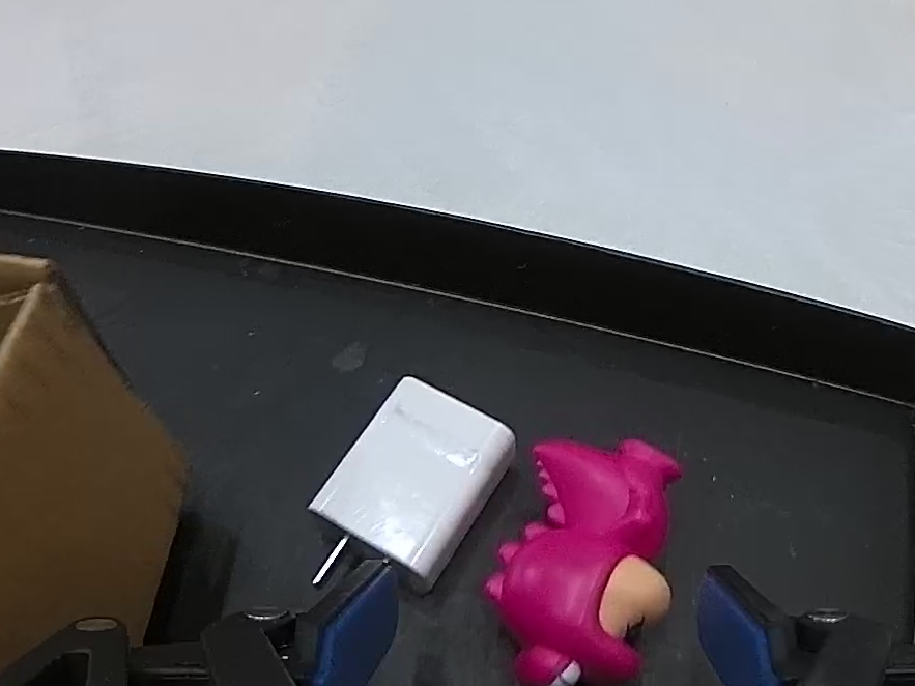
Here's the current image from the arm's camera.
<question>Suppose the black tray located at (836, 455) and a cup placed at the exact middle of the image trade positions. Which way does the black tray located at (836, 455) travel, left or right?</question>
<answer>Left.</answer>
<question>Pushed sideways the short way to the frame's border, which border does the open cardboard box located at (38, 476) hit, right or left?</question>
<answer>Left.</answer>
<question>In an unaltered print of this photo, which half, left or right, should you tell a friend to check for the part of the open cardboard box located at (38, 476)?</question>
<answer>Left.</answer>
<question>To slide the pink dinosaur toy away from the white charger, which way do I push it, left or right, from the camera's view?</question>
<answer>Right.</answer>
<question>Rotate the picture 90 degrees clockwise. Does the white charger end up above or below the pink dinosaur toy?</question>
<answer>Above.</answer>
